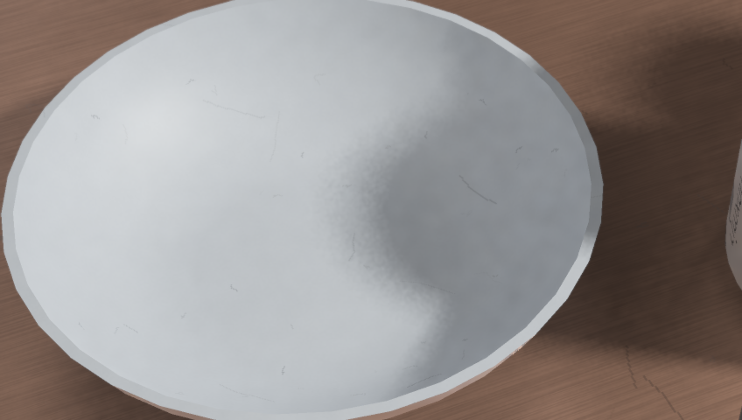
Any idea how far the bowl near (x=302, y=209) is from point (x=194, y=301), in centimetres? Just the number.
Answer: 4.3
How far into the scene is the bowl near (x=302, y=209), counting from the camera, in centimetres? Just the number.
Answer: 44.7
Tell me the distance between the camera and point (x=239, y=109). In centimetres, please. Just the number.
Answer: 46.3
Tell me how far into the scene point (x=82, y=1) sits, measured from the camera. In centimetres, please. Just the number.
Answer: 52.1
What distance is there between point (x=239, y=109) and point (x=465, y=229), in centimetres? Just the number.
Answer: 7.7
